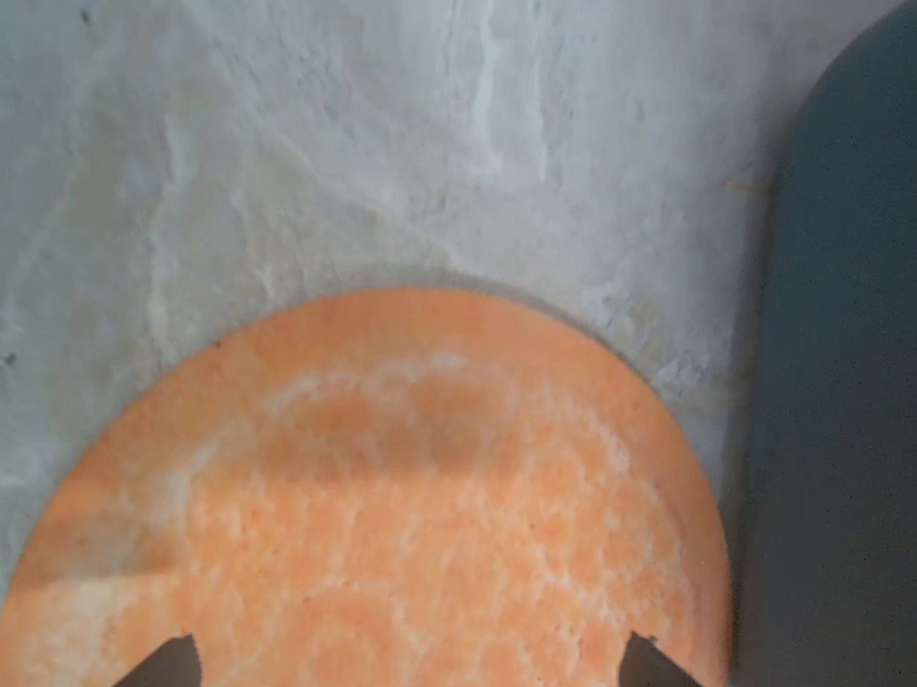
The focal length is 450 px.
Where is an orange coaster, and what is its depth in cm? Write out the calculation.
Location: (363, 531)
Edge pixels: (32, 534), (723, 534)
Size in pixels = 723 − 32 = 691 px
Actual size ≈ 18.9 cm
Depth = focal length × actual size ÷ size in pixels = 450 × 18.9 ÷ 691 = 12.3 cm
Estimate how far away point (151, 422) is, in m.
0.10
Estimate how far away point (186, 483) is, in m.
0.11
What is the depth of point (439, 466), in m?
0.12
